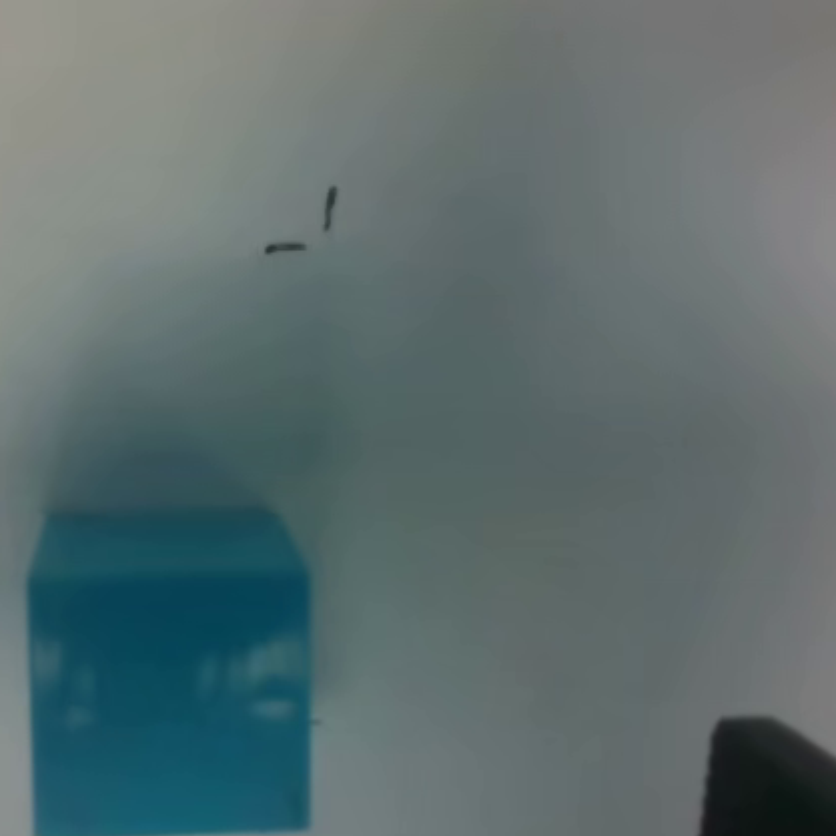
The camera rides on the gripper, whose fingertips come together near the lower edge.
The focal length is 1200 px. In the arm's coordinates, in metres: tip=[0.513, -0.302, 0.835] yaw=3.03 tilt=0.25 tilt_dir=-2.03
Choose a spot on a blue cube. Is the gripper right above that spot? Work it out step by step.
Blue cube: pixel (171, 672)
Where the gripper would land: (254, 646)
Error right in the picture ≈ -0.012 m
Error up in the picture ≈ -0.003 m
Picture right, in the arm's axes = (cos(yaw), sin(yaw)) = (cos(3.03), sin(3.03)) = (-0.994, 0.111)
Picture up, in the arm's axes = (-sin(yaw), cos(yaw)) = (-0.111, -0.994)
Move = error right × picture right + error up × picture up = -0.012 × (-0.994, 0.111) + (-0.003) × (-0.111, -0.994) = (0.012, 0.002) m
New position = tip + move = (0.513, -0.302) + (0.012, 0.002) = (0.525, -0.300) m
Distance to move = √(0.012² + 0.002²) = 0.012 m
Lined up (within 0.02 m)? 0.012 < 0.02, so yes
